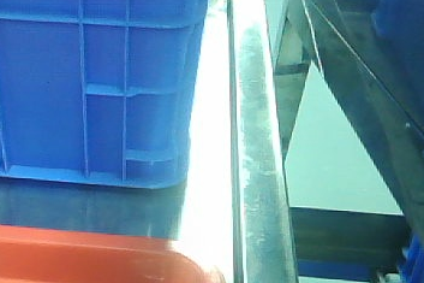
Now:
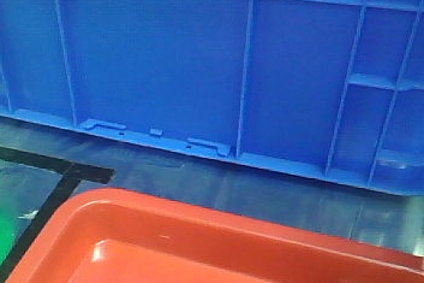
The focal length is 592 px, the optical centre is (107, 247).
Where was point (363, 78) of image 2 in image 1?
[96, 88]
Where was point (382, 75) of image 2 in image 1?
[111, 84]
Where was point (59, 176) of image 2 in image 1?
out of view
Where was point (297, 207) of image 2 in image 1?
[65, 211]
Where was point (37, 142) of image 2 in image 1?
out of view
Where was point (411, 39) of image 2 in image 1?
[126, 51]
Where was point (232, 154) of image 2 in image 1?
[1, 168]
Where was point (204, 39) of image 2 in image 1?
out of view
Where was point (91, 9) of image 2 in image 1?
out of view
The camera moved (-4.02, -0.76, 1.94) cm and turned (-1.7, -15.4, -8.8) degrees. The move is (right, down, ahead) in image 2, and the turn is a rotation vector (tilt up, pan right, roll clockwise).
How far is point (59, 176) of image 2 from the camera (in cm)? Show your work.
Same point in image 1: out of view, so can't triangulate
Depth by eye ≈ 47.2 cm
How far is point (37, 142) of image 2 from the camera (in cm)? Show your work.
Same point in image 1: out of view, so can't triangulate
Depth by eye ≈ 50.4 cm
